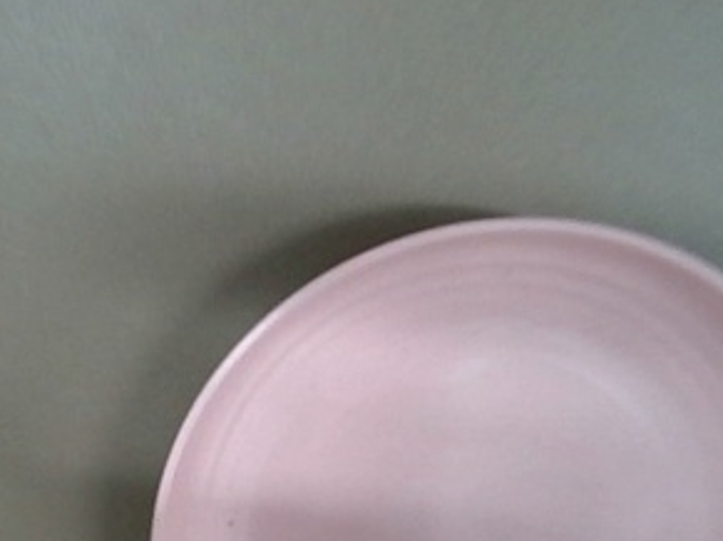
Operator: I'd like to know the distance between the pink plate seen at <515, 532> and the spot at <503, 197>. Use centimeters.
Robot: 10.1 cm
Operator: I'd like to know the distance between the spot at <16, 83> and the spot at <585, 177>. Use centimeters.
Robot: 15.9 cm
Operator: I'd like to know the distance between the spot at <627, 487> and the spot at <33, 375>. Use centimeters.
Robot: 18.1 cm
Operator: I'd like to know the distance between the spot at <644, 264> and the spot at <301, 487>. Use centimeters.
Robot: 11.7 cm
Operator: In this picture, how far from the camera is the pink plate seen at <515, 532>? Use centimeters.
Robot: 29.7 cm
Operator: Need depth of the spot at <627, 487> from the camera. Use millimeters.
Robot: 300 mm
